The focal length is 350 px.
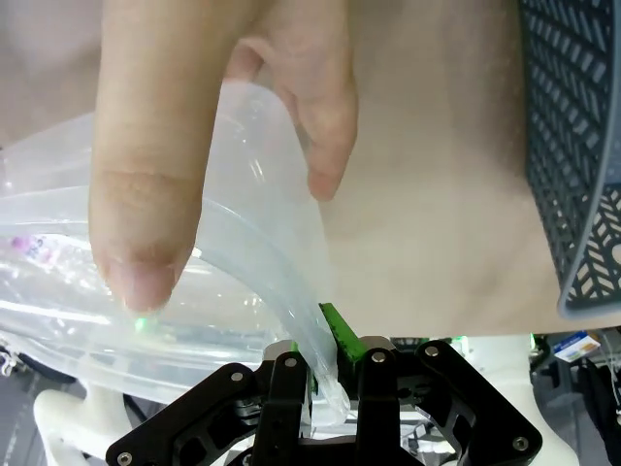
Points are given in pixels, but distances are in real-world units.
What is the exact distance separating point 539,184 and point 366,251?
177 mm

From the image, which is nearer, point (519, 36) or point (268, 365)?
point (268, 365)

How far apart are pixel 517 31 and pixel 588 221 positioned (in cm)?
13.2

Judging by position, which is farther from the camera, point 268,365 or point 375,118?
point 375,118

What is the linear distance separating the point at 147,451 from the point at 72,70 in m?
0.30

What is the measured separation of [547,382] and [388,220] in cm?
259.4

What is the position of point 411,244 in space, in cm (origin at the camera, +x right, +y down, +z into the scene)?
(9.6, 0.3, 32.9)

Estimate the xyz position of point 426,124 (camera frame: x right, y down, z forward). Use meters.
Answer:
(0.083, -0.084, 0.237)

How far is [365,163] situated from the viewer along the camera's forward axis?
270 millimetres

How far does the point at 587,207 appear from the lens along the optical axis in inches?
5.23

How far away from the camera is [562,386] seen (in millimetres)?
1903

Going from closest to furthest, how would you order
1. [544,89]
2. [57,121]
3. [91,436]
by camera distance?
1. [544,89]
2. [57,121]
3. [91,436]

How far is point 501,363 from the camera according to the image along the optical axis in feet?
1.66

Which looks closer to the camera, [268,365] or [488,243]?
[268,365]

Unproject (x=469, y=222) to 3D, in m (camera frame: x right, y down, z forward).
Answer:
(0.144, -0.016, 0.300)

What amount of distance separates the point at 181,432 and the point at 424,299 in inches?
13.76

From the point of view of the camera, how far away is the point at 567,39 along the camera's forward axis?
11.7cm

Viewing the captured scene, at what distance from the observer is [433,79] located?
211 mm

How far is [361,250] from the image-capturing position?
34.3 cm

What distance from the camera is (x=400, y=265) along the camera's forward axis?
0.35 meters

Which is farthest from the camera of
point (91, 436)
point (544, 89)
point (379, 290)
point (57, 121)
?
point (91, 436)

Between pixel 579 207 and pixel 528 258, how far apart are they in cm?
20.0

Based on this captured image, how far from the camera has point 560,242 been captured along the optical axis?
18.4 centimetres
